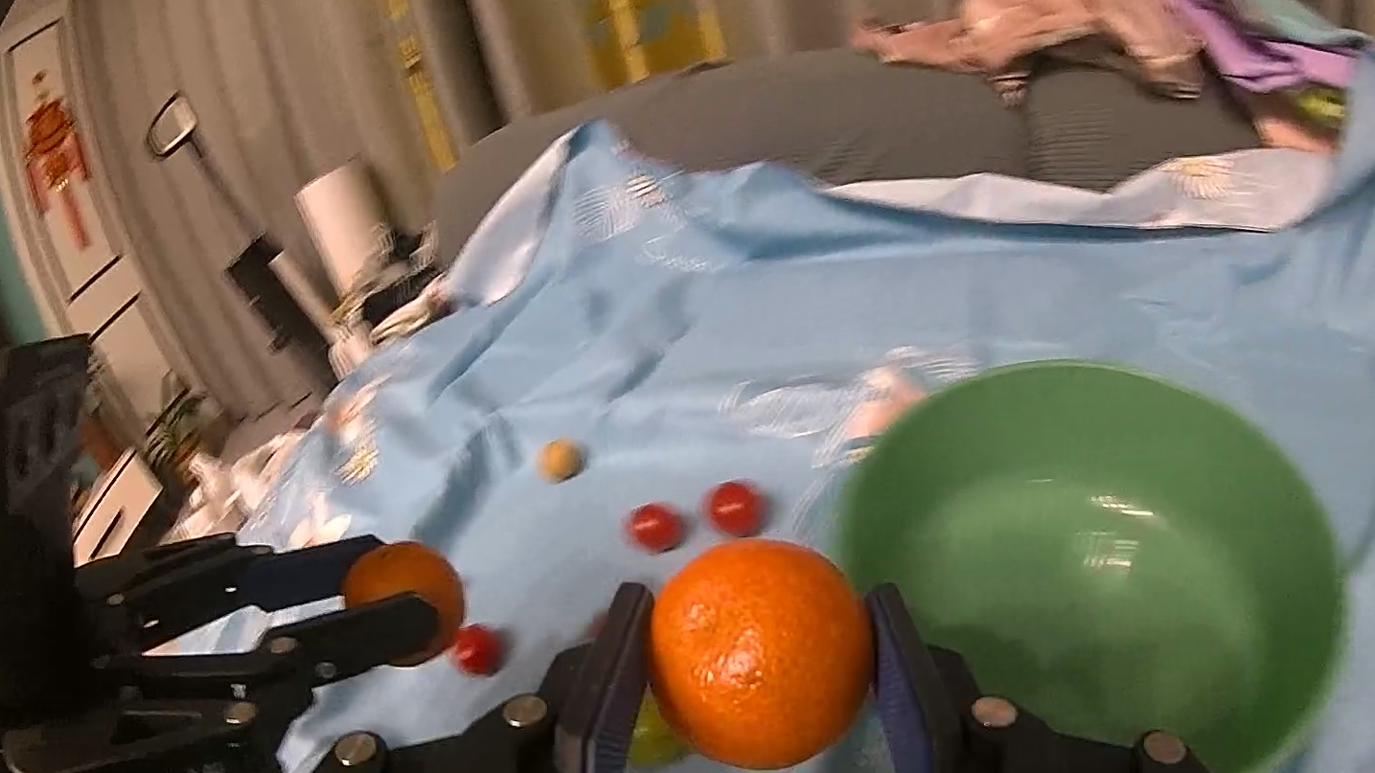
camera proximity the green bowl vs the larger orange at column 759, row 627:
larger orange
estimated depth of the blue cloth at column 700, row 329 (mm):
491
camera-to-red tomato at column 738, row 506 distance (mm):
307
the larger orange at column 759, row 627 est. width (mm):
40
